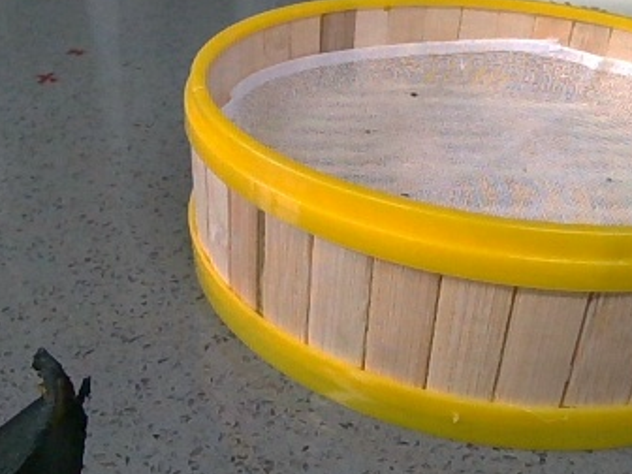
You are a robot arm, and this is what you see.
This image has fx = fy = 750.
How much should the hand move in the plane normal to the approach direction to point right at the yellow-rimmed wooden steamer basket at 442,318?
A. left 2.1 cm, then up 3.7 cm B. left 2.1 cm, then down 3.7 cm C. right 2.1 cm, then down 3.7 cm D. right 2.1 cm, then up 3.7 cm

C

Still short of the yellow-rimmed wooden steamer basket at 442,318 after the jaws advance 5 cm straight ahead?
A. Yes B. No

A

